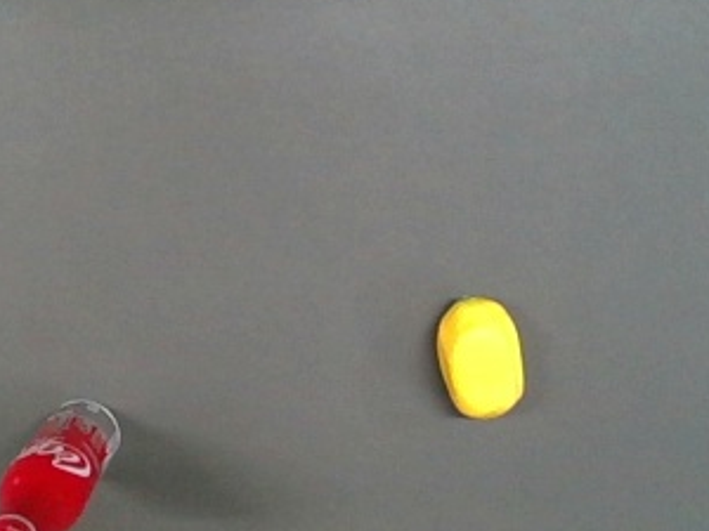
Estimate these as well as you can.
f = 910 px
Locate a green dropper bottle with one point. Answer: I can't tell, because I don't see any green dropper bottle.
what depth is the bottle at
Measure in inches. Use a full sentence. Answer: From the viewpoint of this photo, the bottle is 19.7 in away.
